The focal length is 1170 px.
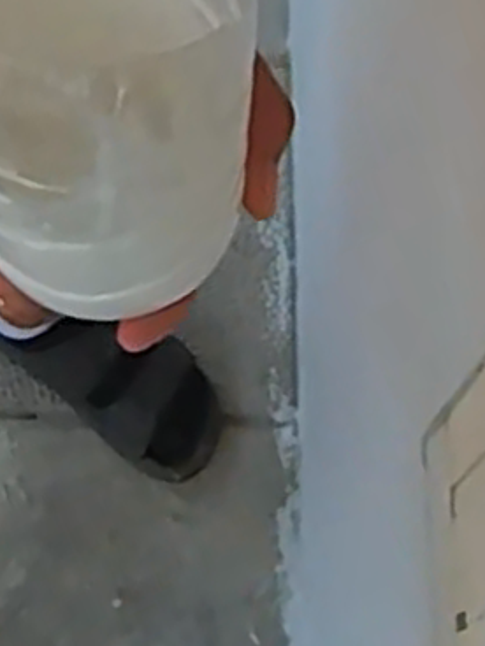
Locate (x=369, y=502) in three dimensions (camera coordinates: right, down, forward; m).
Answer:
(0.116, 0.165, 1.069)

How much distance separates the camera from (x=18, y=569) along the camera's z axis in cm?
105.8

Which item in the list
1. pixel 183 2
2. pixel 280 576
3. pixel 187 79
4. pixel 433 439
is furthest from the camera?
pixel 280 576

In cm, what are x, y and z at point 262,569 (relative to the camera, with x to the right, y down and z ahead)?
(2.0, 23.0, 107.6)

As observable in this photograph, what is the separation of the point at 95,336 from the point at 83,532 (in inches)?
7.38

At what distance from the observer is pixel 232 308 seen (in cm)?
118.4

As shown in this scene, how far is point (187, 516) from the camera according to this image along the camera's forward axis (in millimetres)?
1097

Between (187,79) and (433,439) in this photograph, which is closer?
(187,79)

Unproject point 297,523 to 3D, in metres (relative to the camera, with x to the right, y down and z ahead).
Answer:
(0.053, 0.190, 1.099)

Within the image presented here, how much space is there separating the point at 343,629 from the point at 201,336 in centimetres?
32.2

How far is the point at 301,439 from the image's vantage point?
3.723 ft

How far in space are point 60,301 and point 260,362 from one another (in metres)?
0.813

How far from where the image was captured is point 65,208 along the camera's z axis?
29.5 centimetres

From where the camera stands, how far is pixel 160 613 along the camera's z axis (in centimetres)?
105.6

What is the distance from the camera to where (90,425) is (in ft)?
3.643

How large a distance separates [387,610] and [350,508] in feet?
0.335

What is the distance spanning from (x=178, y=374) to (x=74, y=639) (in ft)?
0.874

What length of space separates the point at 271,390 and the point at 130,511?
0.186m

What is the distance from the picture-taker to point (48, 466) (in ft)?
3.613

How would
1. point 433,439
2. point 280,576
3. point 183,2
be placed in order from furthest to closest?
1. point 280,576
2. point 433,439
3. point 183,2

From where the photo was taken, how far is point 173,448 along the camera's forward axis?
1.089 metres

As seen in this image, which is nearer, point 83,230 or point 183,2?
point 83,230
